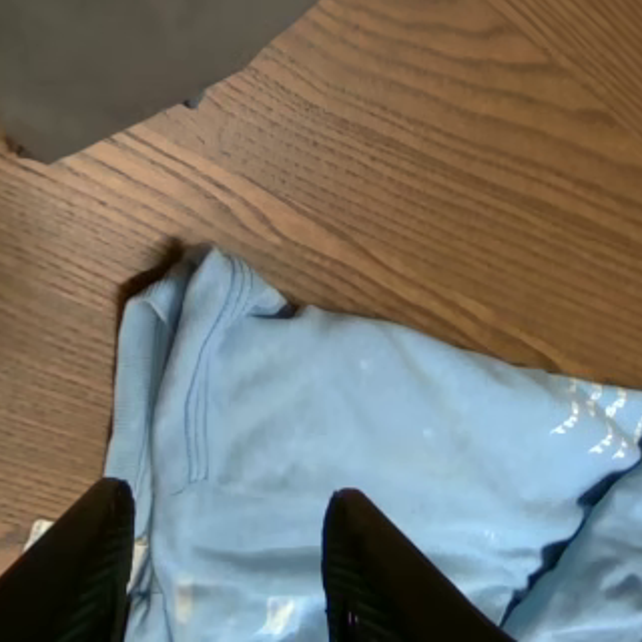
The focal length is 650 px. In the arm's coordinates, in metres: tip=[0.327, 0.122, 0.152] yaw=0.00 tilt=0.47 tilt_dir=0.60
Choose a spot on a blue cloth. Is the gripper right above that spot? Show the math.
Blue cloth: at (576, 490)
Going straight down, the gripper lands at: (62, 290)
Error right in the image: about 0.287 m
Error up in the image: about -0.139 m
Image right, in the arm's axes = (cos(yaw), sin(yaw)) = (cos(0.00), sin(0.00)) = (1.000, 0.000)
Image up, in the arm's axes = (-sin(yaw), cos(yaw)) = (0.000, 1.000)
Move = error right * image right + error up * image up = 0.287 * (1.000, 0.000) + (-0.139) * (0.000, 1.000) = (0.287, -0.139) m
Goal = tip + move = (0.327, 0.122) + (0.287, -0.139) = (0.614, -0.017) m
Distance to move = sqrt(0.287^2 + (-0.139)^2) = 0.319 m
Lined up (within 0.02 m)? 0.319 >= 0.02, so no
